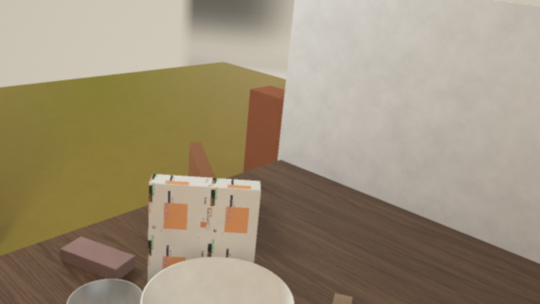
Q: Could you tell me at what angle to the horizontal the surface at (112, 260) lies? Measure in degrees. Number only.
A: 0
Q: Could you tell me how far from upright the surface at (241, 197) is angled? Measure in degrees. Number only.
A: 0
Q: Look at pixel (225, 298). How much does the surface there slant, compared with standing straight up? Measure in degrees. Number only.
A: 13
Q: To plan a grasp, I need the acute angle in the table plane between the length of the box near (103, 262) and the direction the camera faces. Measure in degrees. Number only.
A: 68
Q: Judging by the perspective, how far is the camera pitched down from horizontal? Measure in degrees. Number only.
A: 21
